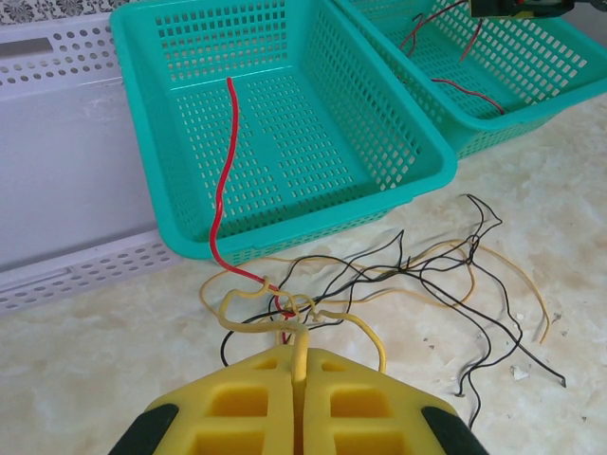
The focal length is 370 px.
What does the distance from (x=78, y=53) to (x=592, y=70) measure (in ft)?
2.087

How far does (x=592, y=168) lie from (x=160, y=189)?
53.3 centimetres

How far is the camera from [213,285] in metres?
0.368

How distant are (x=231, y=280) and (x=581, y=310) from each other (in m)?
0.359

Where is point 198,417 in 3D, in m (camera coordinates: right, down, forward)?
(-0.016, 0.031, 0.061)

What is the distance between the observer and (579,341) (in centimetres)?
36.2

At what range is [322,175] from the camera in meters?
0.441

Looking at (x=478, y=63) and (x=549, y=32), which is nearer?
(x=549, y=32)

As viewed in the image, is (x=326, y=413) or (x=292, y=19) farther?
(x=292, y=19)

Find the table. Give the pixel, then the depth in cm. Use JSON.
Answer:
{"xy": [86, 380], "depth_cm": 31.6}

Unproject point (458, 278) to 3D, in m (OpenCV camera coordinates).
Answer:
(0.169, 0.050, 0.390)

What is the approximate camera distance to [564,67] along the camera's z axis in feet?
1.548

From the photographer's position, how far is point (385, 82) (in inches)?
15.15

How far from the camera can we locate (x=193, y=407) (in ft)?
0.208

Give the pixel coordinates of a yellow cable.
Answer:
(239, 326)

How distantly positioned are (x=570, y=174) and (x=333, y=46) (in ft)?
1.132

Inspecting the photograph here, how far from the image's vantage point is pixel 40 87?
0.482 metres

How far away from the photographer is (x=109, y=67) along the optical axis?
492 millimetres

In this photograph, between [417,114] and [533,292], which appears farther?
[533,292]
